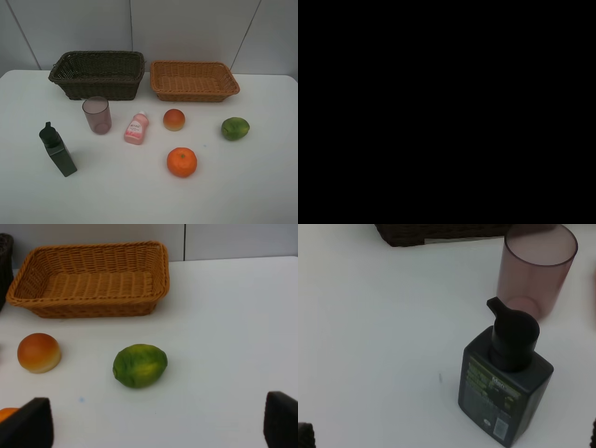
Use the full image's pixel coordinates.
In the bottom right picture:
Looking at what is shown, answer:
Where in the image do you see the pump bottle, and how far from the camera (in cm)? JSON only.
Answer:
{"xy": [505, 370], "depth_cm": 31.9}

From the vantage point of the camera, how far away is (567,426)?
42.1 cm

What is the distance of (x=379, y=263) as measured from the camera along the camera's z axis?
21.61 inches

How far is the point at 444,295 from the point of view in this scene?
0.520 metres

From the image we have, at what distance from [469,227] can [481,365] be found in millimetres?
275

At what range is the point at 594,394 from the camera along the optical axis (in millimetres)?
445

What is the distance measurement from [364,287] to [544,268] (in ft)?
0.743

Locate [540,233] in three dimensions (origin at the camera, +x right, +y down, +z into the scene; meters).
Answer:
(0.096, -0.106, 0.438)

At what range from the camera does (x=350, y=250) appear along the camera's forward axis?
0.561m

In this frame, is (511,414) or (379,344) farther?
(379,344)

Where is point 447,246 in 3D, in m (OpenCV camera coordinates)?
(0.000, -0.122, 0.574)

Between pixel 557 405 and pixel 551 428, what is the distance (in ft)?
0.091

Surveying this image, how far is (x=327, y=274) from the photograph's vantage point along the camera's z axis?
532 mm

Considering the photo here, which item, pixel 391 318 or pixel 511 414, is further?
pixel 391 318

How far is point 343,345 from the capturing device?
467 millimetres

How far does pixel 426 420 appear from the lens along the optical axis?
0.418 metres

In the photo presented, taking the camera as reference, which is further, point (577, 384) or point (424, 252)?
point (424, 252)

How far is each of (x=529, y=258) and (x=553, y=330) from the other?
0.324 feet
